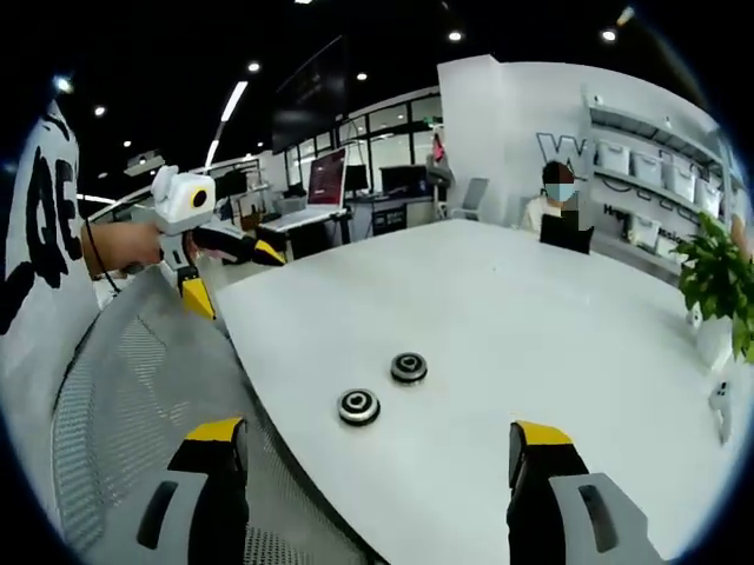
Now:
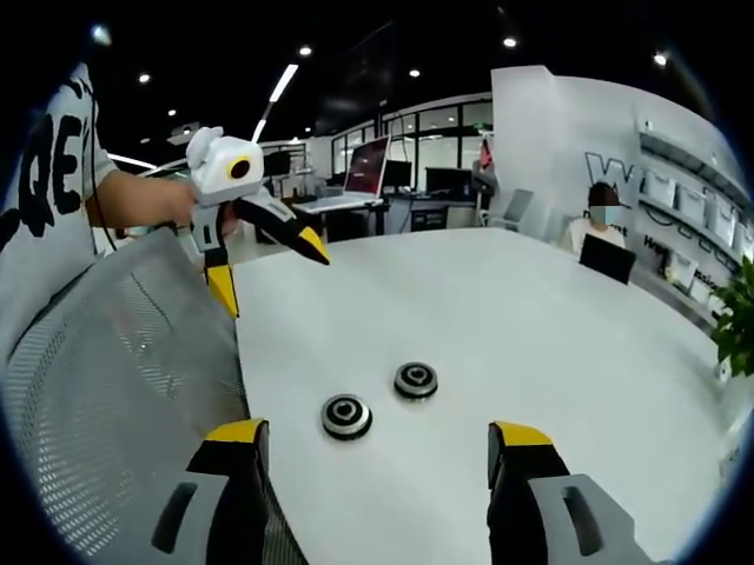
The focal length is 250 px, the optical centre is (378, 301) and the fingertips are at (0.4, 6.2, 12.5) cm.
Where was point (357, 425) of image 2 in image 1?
[369, 412]
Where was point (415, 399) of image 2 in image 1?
[410, 383]
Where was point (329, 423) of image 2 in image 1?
[344, 413]
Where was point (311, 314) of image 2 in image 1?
[301, 325]
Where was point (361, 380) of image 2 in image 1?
[360, 373]
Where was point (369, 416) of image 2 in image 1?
[377, 403]
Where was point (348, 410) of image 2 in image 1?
[359, 400]
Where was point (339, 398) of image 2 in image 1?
[351, 392]
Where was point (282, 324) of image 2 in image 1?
[277, 336]
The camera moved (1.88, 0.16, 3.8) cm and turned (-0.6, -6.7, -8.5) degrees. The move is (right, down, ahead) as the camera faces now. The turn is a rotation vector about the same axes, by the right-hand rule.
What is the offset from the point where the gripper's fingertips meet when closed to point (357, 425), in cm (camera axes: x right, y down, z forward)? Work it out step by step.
Same point in image 1: (369, 412)
Lens distortion: small
Without the rotation = (369, 412) rotated by (0.6, 6.7, 8.5) degrees = (382, 408)
Disparity in x = 382 - 357 = 25 px
Pixels from centre = 382 - 378 = 4 px
Depth = (focal length * move right - pixels from centre * move ahead) / disparity = (250 * 1.88 - 4 * 3.8) / 25 = (470 - 15.2) / 25 = 454.8 / 25 = 18.2 cm
Right of the camera ~ -1.7 cm
Down from the camera ~ 10.0 cm
Offset = (right, down, depth) - fingertips = (-1.7, 10.0, 18.2) - (0.4, 6.2, 12.5) = (-2.1, 3.8, 5.7) cm
Between the fingers? no
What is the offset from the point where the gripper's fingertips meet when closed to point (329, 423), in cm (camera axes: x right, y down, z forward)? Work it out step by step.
Same point in image 1: (344, 413)
Lens distortion: small
Without the rotation = (344, 413) rotated by (0.6, 6.7, 8.5) degrees = (358, 404)
Disparity in x = 358 - 329 = 29 px
Pixels from centre = 358 - 378 = -20 px
Depth = (focal length * move right - pixels from centre * move ahead) / disparity = (250 * 1.88 - (-20) * 3.8) / 29 = (470 - (-76)) / 29 = 546 / 29 = 18.8 cm
Right of the camera ~ -4.1 cm
Down from the camera ~ 10.2 cm
Offset = (right, down, depth) - fingertips = (-4.1, 10.2, 18.8) - (0.4, 6.2, 12.5) = (-4.5, 4.0, 6.3) cm
Between the fingers? no
